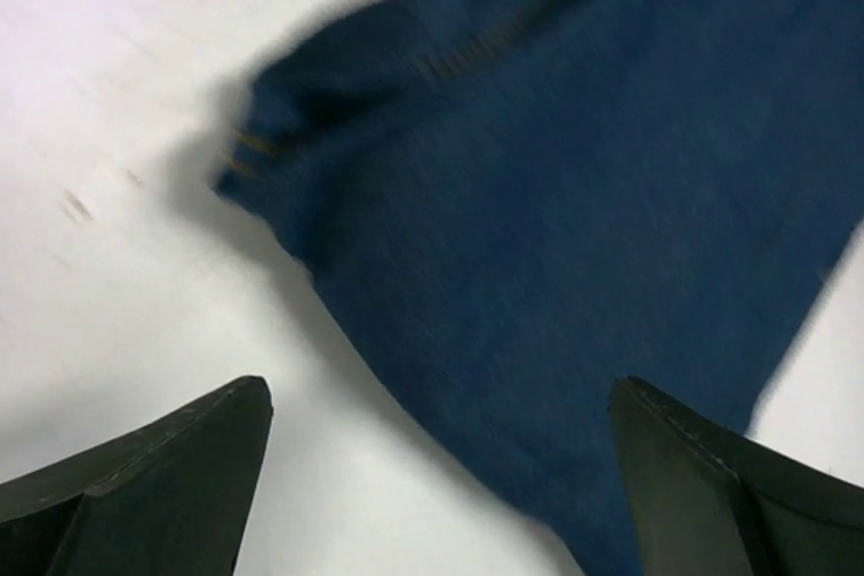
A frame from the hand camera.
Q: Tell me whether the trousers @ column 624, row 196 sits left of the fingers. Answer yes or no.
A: no
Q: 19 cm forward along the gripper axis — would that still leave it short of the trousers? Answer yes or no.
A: no
